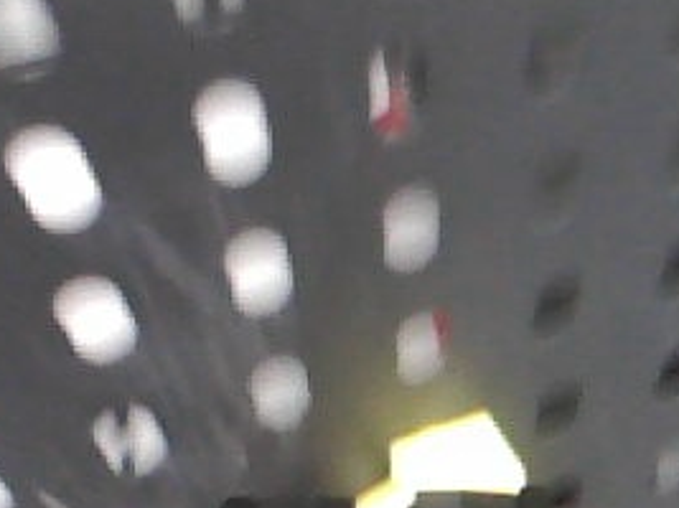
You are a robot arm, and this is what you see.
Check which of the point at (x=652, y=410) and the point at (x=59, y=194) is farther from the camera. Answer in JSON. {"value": "point at (x=652, y=410)"}
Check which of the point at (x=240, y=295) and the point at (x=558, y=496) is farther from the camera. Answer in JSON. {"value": "point at (x=558, y=496)"}
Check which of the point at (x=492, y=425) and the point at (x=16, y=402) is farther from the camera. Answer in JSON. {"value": "point at (x=492, y=425)"}
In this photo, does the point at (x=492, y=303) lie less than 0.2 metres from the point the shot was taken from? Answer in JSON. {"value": true}
